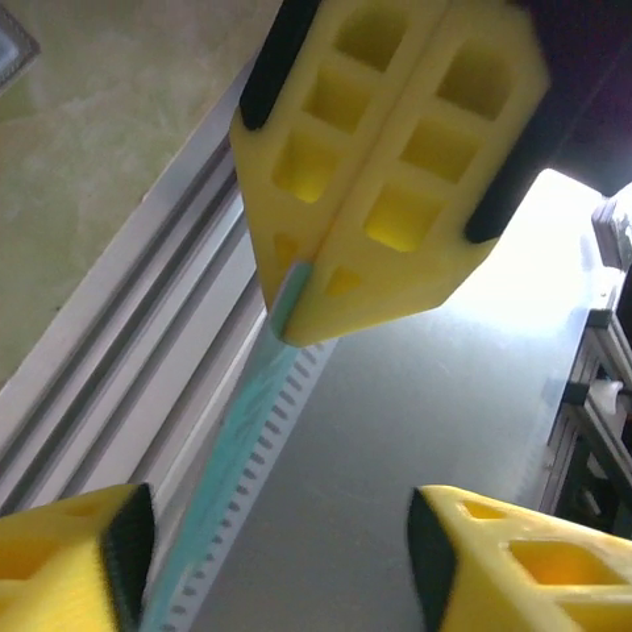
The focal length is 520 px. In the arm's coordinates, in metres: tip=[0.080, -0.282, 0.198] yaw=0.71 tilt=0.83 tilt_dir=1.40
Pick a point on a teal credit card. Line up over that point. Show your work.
Teal credit card: at (273, 356)
Spot straight below the gripper: (25, 370)
Error right in the image ~ 0.000 m
Error up in the image ~ 0.022 m
Image right, in the arm's axes = (cos(yaw), sin(yaw)) = (cos(0.71), sin(0.71)) = (0.758, 0.652)
Image up, in the arm's axes = (-sin(yaw), cos(yaw)) = (-0.652, 0.758)
Move = error right * image right + error up * image up = 0.000 * (0.758, 0.652) + 0.022 * (-0.652, 0.758) = (-0.014, 0.017) m
New position = tip + move = (0.080, -0.282) + (-0.014, 0.017) = (0.066, -0.265) m
Distance to move = sqrt((-0.014)**2 + 0.017**2) = 0.022 m
Lined up to begin with (within 0.02 m)? 0.022 >= 0.02, so no
